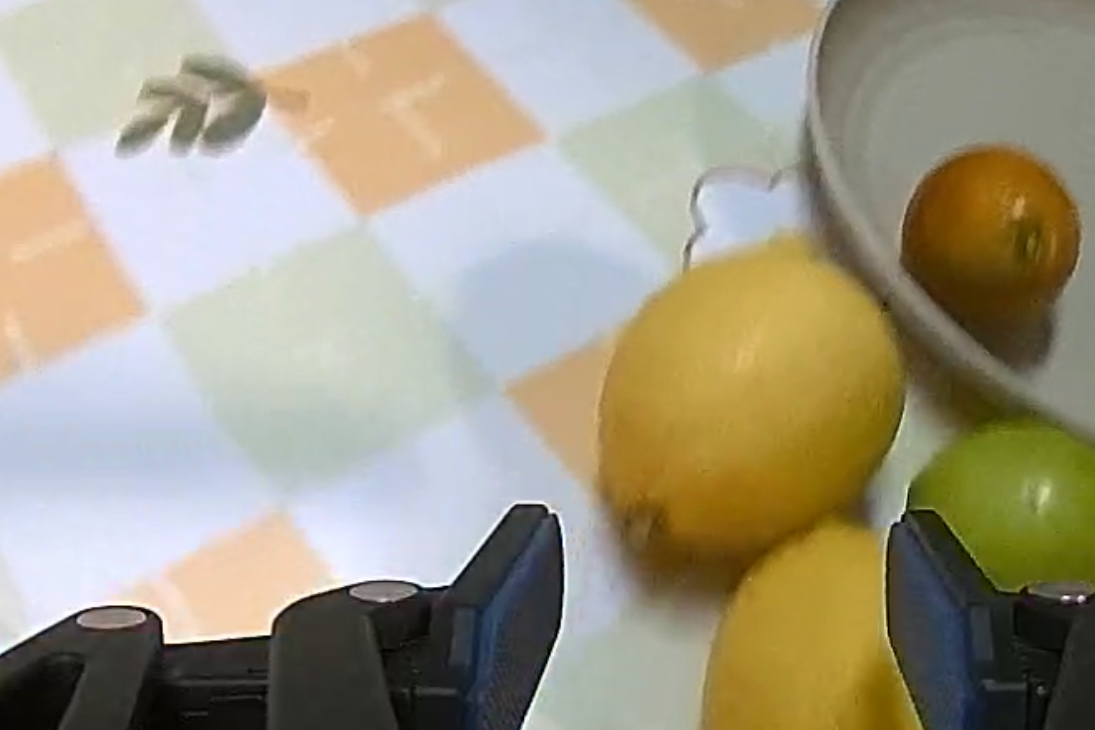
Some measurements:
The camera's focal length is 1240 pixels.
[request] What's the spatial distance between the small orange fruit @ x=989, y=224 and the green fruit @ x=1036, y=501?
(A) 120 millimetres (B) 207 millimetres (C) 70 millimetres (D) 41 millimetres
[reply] C
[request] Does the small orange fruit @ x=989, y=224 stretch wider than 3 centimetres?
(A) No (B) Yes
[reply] B
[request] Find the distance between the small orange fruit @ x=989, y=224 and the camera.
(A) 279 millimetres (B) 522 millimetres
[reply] A
